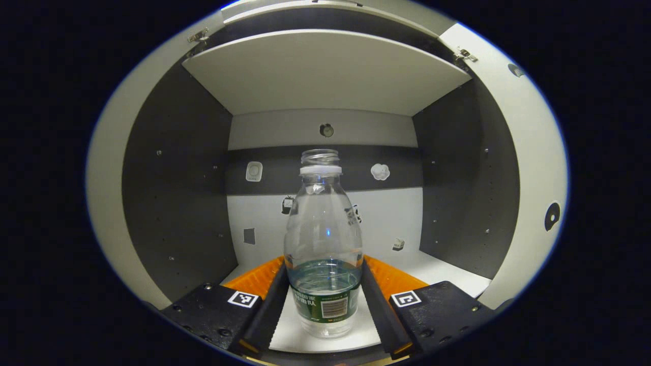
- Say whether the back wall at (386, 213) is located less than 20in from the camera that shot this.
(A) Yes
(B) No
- A
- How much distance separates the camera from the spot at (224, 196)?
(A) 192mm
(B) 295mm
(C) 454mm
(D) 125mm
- B
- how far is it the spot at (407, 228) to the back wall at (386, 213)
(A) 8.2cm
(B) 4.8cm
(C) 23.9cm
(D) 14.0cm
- A
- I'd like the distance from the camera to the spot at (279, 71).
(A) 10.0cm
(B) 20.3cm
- B
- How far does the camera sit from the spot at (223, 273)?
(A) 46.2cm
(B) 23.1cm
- B
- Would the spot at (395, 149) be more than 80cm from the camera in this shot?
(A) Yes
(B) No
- B
